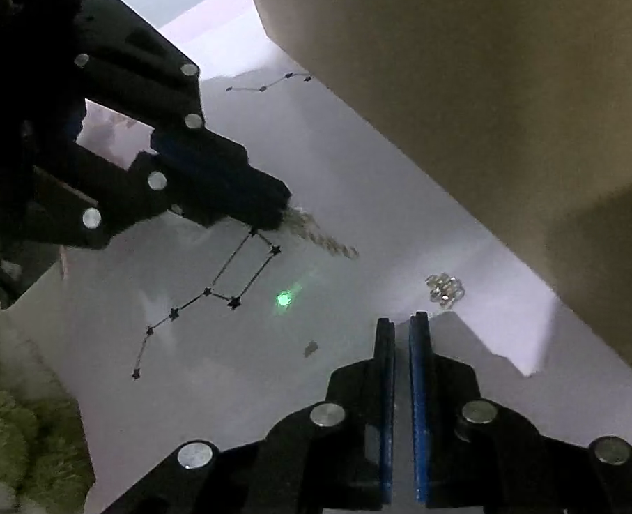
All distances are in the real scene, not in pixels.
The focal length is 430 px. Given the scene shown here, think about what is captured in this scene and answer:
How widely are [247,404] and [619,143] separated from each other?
12.9 cm

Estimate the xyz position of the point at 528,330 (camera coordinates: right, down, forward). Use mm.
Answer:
(63, 23, 116)

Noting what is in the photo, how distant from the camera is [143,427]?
147 mm

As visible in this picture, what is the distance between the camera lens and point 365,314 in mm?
139

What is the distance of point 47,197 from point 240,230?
0.081 m

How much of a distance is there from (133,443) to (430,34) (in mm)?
169

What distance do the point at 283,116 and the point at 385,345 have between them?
0.454ft

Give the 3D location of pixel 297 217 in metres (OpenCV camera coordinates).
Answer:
(-0.007, -0.016, 0.170)

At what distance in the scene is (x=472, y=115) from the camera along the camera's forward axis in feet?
0.335

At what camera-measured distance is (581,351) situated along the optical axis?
0.106 metres

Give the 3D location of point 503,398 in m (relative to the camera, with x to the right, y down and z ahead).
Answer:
(0.051, 0.041, 0.109)

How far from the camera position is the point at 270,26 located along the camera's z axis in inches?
9.38

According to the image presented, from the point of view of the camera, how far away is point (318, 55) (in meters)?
0.189

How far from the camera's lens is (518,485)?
57 millimetres

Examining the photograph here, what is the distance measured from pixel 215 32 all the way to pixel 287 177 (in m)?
0.209

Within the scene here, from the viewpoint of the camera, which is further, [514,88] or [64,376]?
[64,376]

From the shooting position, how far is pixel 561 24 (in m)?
0.055

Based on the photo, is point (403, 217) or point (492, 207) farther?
point (403, 217)

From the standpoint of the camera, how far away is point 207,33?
1.045ft

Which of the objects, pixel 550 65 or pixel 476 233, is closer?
pixel 550 65

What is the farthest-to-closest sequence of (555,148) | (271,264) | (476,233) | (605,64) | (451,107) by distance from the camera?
(271,264) → (476,233) → (451,107) → (555,148) → (605,64)

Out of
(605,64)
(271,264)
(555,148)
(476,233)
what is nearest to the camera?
(605,64)

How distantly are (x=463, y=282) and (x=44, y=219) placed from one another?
0.467 feet
